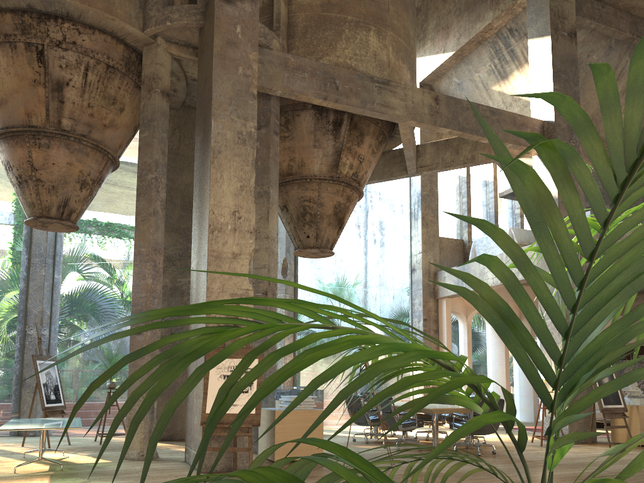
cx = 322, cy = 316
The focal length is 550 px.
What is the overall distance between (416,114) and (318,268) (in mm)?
45999

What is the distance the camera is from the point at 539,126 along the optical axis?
11027 millimetres

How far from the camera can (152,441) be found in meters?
0.44

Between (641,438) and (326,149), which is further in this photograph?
(326,149)

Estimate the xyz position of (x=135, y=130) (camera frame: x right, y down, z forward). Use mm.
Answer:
(-3277, -3264, 9713)

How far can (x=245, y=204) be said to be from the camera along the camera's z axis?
7379 mm

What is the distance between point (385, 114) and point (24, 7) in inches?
222

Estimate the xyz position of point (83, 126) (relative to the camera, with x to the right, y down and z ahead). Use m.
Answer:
(-3.72, -2.96, 8.62)

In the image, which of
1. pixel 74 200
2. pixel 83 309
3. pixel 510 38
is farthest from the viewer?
pixel 83 309

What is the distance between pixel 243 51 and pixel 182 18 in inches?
51.7

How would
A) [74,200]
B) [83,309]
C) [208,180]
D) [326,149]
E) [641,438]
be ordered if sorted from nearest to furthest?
[641,438], [208,180], [74,200], [326,149], [83,309]

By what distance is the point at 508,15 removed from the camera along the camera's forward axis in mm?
12494

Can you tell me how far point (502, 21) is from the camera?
41.7ft

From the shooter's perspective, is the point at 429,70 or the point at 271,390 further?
the point at 429,70

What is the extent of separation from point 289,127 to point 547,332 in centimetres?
1017

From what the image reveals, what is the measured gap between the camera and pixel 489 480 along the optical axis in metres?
6.45

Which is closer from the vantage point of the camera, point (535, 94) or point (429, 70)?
point (535, 94)

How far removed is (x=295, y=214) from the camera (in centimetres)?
1061

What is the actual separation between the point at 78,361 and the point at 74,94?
3321 cm

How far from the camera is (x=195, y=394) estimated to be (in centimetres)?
734

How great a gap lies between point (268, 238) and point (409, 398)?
49.9 m

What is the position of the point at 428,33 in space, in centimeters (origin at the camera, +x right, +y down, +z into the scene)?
(290, -770, 1503)

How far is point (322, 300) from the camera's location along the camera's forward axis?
5545 cm
